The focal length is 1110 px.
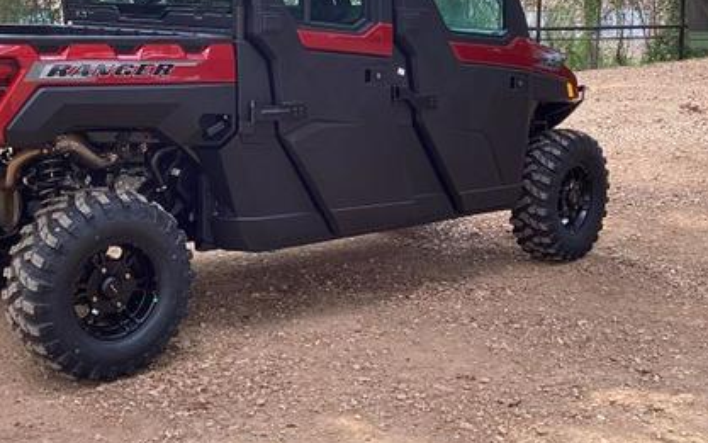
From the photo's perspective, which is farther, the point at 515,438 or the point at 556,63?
the point at 556,63

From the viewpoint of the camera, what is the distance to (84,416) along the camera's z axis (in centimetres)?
418

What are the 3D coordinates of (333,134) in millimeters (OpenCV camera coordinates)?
(-98, -411, 5286)

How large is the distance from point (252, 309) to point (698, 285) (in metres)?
2.51

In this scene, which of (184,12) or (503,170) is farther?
(503,170)

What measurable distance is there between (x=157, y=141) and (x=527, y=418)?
202 centimetres

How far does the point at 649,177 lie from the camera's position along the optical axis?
9524 mm

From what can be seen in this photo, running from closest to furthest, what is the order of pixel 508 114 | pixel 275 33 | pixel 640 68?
pixel 275 33 → pixel 508 114 → pixel 640 68

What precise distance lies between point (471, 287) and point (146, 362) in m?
2.05

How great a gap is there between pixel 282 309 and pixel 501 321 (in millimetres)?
1081

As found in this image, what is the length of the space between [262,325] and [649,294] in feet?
7.08

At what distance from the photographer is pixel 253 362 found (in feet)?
15.7

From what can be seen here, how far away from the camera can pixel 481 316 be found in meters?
5.52

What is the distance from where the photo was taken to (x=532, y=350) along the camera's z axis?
5068mm

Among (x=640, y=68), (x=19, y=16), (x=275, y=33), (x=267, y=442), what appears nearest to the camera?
(x=267, y=442)

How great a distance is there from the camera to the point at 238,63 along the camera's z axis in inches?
193

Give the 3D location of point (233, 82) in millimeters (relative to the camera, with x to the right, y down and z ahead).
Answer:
(-532, -615, 4880)

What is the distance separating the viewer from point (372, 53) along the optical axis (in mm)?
5355

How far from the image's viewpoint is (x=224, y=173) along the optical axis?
496 cm

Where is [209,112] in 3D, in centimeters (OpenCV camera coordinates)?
(-63, -47, 482)

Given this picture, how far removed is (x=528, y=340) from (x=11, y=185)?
96.0 inches

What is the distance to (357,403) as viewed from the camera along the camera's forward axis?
172 inches

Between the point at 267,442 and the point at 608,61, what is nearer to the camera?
the point at 267,442
